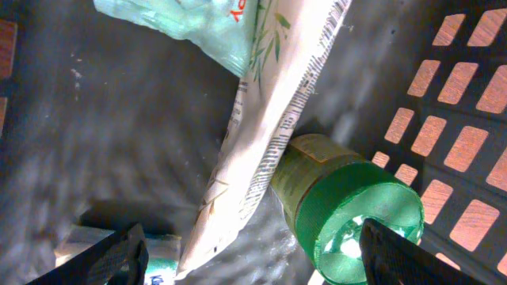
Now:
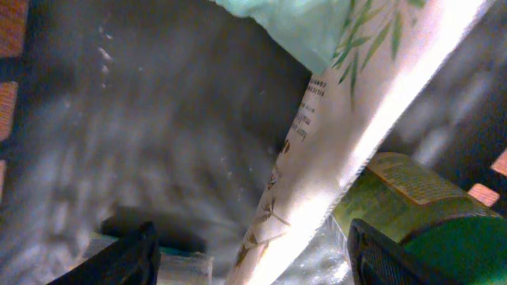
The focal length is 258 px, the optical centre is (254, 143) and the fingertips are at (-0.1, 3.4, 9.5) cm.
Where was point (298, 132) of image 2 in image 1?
[233, 122]
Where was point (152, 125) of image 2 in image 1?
[119, 127]
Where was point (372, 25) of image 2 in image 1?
[265, 40]
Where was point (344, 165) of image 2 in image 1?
[257, 135]
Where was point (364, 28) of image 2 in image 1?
[262, 42]
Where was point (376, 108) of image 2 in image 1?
[272, 94]
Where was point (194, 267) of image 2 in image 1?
[165, 245]
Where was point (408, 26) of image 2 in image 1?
[283, 39]
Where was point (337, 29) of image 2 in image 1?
[248, 44]
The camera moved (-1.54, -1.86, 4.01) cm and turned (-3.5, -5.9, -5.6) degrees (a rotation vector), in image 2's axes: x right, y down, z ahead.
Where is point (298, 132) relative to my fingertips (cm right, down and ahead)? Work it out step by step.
Same point in image 1: (233, 122)
Lens distortion: small
With the camera's turn undone = (233, 122) rotated by (3.5, 5.9, 5.6) degrees = (262, 105)
Parallax in x = 262 - 298 = -36 px
Pixels from centre = 262 - 254 = 8 px
Depth = (focal length × move right - pixels from centre × move ahead) / parallax = (258 × (-1.54) - 8 × 4.01) / (-36) = (-397.32 - 32.08) / (-36) = -429.4 / (-36) = 11.9 cm
Right of the camera = (x - centre x) × depth / focal length = (298 - 254) × 11.9 / 258 = 2.0 cm
Down from the camera = (y - centre y) × depth / focal length = (132 - 143) × 11.9 / 258 = -0.5 cm
Offset = (right, down, depth) - fingertips = (2.0, -0.5, 11.9) - (-0.1, 3.4, 9.5) = (2.1, -3.9, 2.4) cm
Is that point where the fingertips would close? no
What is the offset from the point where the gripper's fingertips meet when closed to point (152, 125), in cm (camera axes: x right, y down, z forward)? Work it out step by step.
Same point in image 1: (119, 127)
Lens distortion: small
With the camera's turn undone = (119, 127) rotated by (3.5, 5.9, 5.6) degrees = (153, 101)
Parallax in y = 101 - 125 = -24 px
Pixels from centre = 101 - 143 = -42 px
Depth = (focal length × move down - pixels from centre × move ahead) / parallax = (258 × (-1.86) - (-42) × 4.01) / (-24) = (-479.88 - (-168.42)) / (-24) = -311.46 / (-24) = 13.0 cm
Right of the camera = (x - centre x) × depth / focal length = (152 - 254) × 13.0 / 258 = -5.1 cm
Down from the camera = (y - centre y) × depth / focal length = (125 - 143) × 13.0 / 258 = -0.9 cm
Offset = (right, down, depth) - fingertips = (-5.1, -0.9, 13.0) - (-0.1, 3.4, 9.5) = (-5.0, -4.3, 3.5) cm
Is that point where the fingertips would close? no
